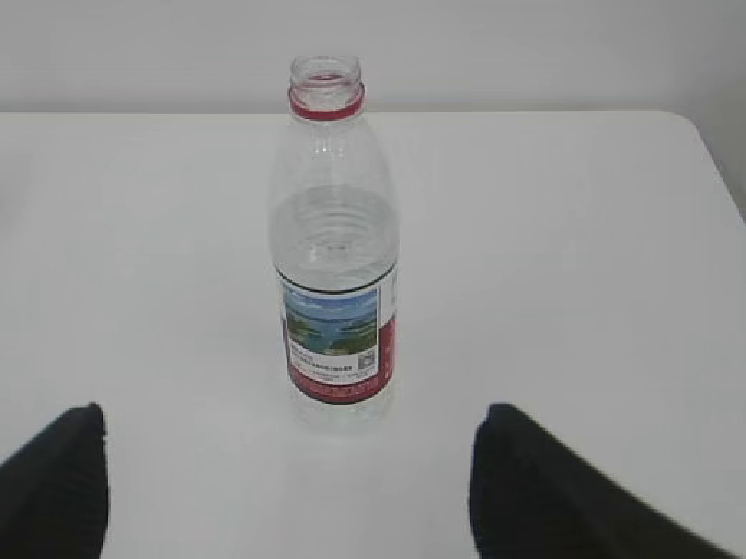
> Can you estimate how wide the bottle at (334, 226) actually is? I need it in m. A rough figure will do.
0.06 m
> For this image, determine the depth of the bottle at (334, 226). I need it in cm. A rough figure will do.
32 cm
